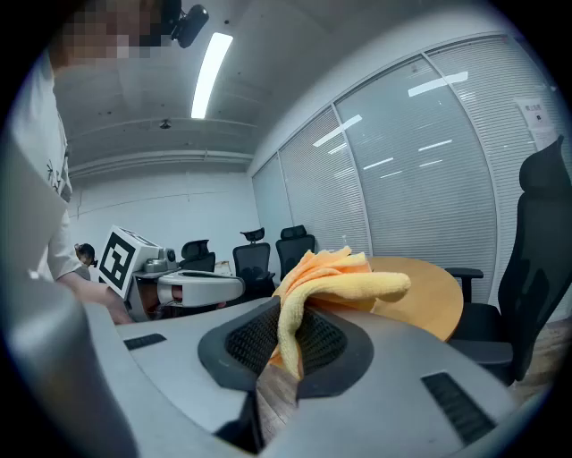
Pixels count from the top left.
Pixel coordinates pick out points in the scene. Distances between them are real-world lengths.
Point [350, 153] and point [275, 177] are 1.34 meters apart.
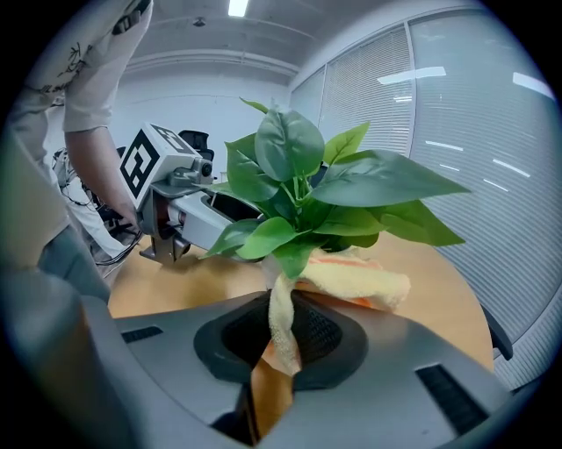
Point [242, 176] and point [208, 124] are 2.85 meters apart.
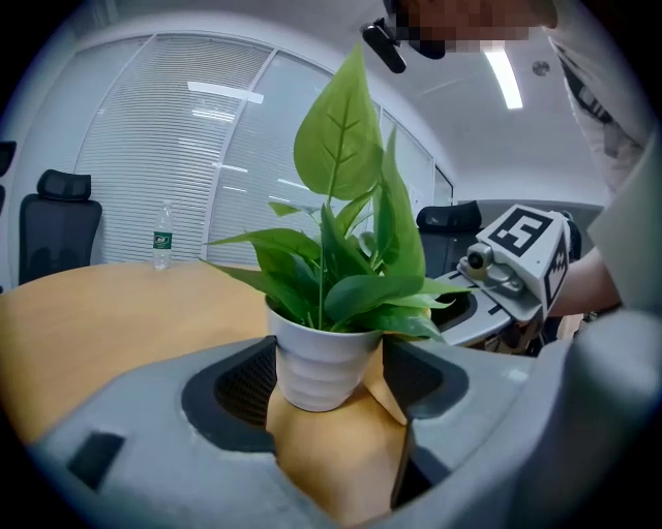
Point [224, 217] and point [414, 165] are 1.98 meters apart.
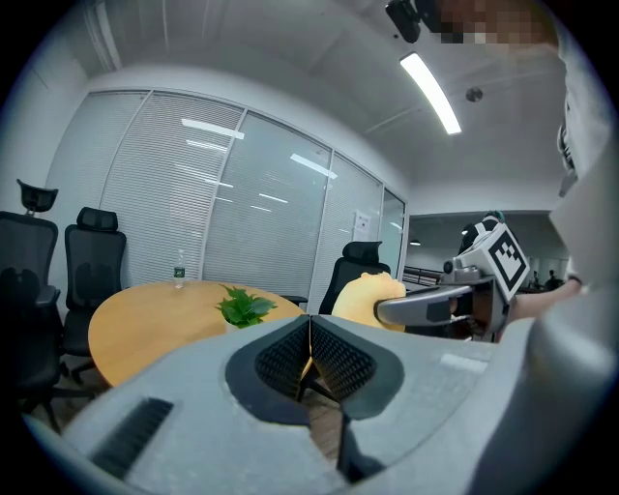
Point [391, 190] and point [424, 207] are 0.93 meters apart.
